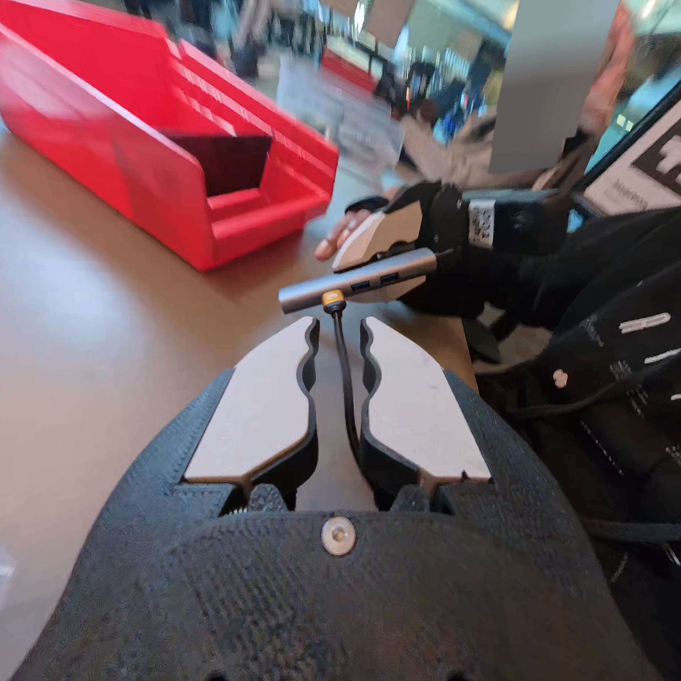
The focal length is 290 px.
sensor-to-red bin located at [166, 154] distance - 20.4 centimetres
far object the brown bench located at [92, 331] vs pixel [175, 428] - The brown bench located at [92, 331]
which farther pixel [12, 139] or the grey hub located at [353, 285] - Pixel [12, 139]
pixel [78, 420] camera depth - 16.8 centimetres
